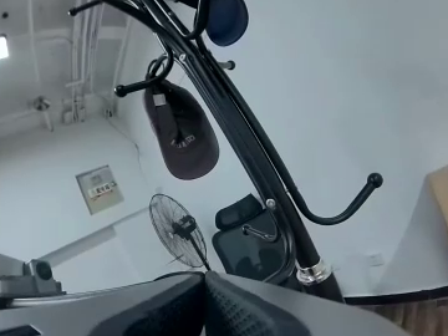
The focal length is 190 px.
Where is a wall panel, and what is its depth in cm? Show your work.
Pixel: (102, 187)
Edges: (82, 196), (116, 182)
Size in the image = √((116 - 82)² + (196 - 182)²) = 37 px
Actual size ≈ 47.7 cm
Depth = focal length · actual size / size in the image = 190 · 47.7 / 37 = 244.9 cm
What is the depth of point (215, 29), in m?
0.223
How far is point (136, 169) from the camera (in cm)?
266.9
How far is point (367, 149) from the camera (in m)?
0.722
